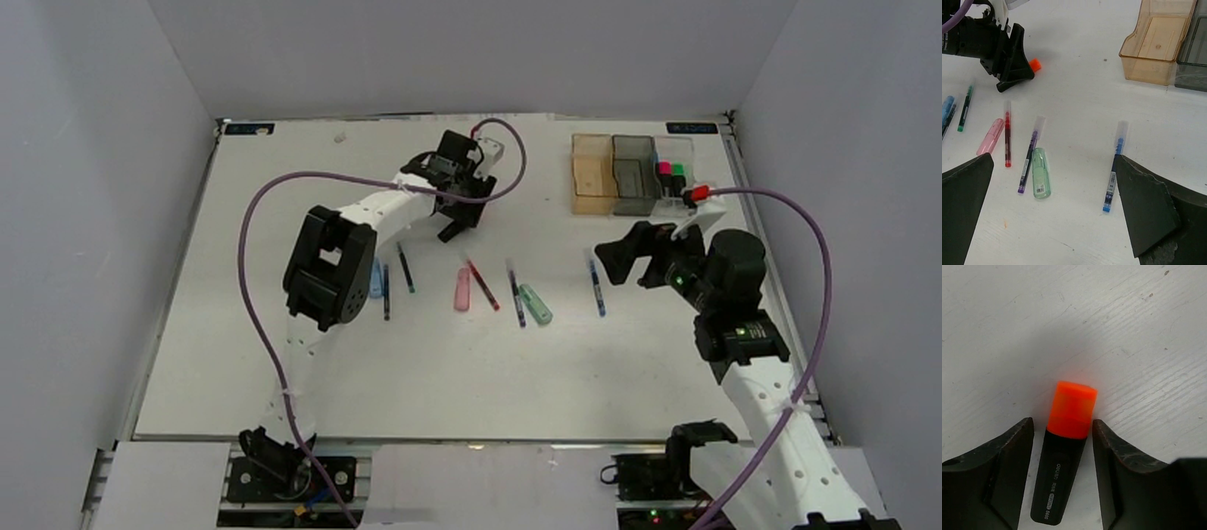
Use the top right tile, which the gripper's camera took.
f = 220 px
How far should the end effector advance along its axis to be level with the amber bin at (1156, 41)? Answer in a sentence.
I'd say 29.5 cm.
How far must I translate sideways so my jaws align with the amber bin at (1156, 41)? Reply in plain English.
17.3 cm to the right to line up with the amber bin at (1156, 41).
